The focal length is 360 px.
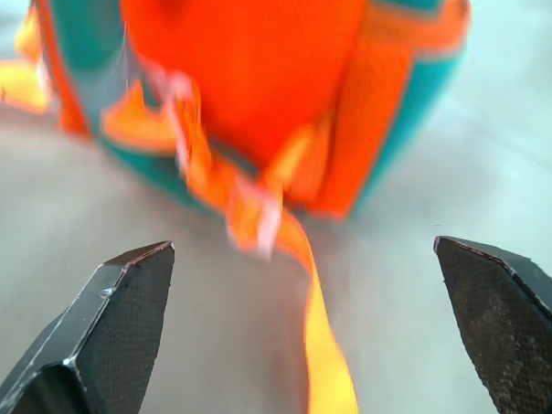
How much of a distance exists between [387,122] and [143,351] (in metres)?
0.108

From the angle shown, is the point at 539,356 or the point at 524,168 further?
the point at 524,168

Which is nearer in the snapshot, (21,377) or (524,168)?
(21,377)

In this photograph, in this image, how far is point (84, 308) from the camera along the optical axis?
64 millimetres

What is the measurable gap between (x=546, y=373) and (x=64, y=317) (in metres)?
0.085

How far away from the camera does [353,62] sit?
11.7 centimetres

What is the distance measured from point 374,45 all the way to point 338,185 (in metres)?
0.059

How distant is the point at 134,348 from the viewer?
0.243ft

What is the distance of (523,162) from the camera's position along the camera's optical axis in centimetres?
23.5

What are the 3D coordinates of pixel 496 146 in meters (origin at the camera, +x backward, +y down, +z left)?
(-0.243, -0.041, -0.149)

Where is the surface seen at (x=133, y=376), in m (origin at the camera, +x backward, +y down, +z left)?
(-0.073, 0.035, 0.029)

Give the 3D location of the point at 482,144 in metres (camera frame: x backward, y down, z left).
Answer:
(-0.243, -0.042, -0.139)

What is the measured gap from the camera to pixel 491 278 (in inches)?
3.04

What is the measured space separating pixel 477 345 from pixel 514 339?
0.014 metres

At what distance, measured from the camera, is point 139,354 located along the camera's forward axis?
0.249 feet

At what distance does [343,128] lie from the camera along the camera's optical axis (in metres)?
0.135

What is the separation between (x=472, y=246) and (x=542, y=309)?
25 mm

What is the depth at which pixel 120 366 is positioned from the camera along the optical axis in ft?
0.222

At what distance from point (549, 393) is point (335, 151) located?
0.331 feet

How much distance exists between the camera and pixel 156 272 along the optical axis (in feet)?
0.292
